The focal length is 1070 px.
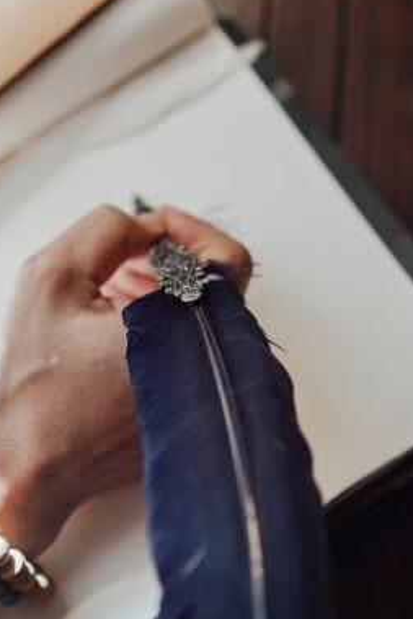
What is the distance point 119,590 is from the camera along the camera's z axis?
1.91 feet

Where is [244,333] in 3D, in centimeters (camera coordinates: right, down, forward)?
(2, 1, 52)

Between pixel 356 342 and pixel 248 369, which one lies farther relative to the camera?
pixel 356 342

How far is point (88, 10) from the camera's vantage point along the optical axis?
68cm

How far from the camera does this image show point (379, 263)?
64cm

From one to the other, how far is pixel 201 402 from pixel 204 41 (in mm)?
316

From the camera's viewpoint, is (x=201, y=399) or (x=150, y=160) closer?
(x=201, y=399)

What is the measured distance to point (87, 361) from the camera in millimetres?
570

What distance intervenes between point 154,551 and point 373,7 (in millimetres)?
448

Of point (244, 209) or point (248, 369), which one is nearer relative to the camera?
point (248, 369)

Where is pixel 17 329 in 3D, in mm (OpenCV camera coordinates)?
(-105, 11, 596)

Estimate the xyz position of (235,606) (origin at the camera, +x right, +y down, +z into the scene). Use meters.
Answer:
(0.01, 0.11, 0.41)

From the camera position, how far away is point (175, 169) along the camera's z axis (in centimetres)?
66

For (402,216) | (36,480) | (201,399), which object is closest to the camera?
(201,399)

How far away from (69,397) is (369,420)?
17 centimetres

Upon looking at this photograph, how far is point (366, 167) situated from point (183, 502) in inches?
12.7

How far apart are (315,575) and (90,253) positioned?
242 millimetres

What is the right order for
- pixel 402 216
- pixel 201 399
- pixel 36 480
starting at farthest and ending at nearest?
pixel 402 216, pixel 36 480, pixel 201 399

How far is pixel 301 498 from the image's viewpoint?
17.5 inches

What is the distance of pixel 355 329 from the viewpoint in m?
0.63

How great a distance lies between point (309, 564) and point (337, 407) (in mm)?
192

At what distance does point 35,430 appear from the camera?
572 mm

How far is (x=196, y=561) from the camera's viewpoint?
429 mm
